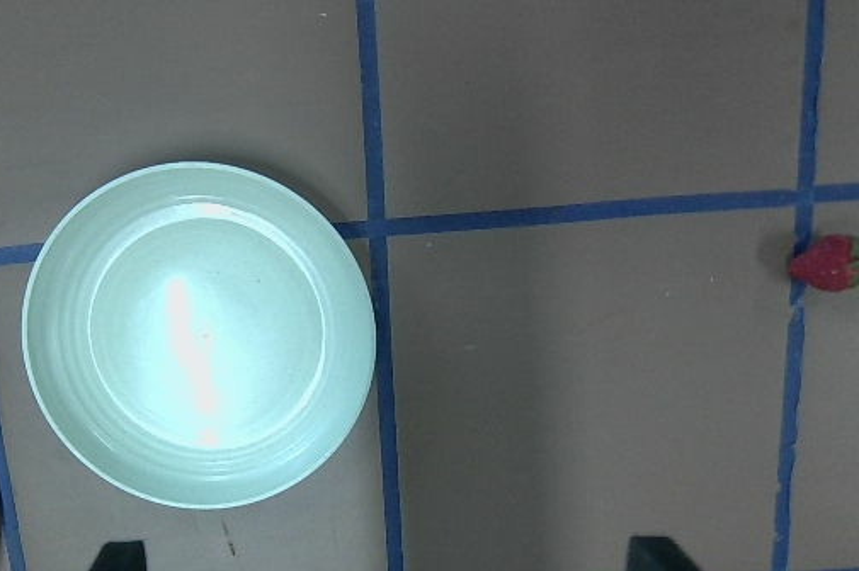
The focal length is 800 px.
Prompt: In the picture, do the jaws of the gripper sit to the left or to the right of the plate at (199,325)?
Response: right

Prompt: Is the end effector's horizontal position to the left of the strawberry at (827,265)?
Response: yep

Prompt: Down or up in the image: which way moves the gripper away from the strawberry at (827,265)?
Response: down

